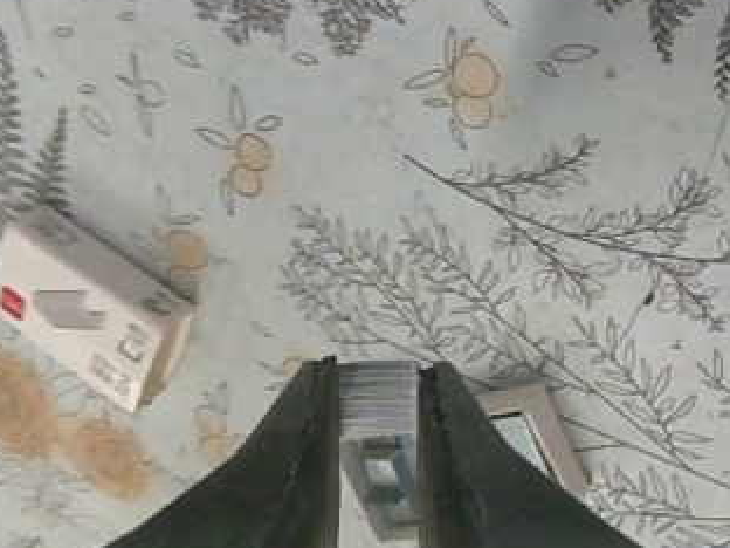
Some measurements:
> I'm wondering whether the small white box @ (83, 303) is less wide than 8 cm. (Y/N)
Y
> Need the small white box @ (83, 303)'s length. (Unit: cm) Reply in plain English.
I'd guess 5.7 cm.
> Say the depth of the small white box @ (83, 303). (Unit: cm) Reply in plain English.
I'd estimate 26.7 cm.
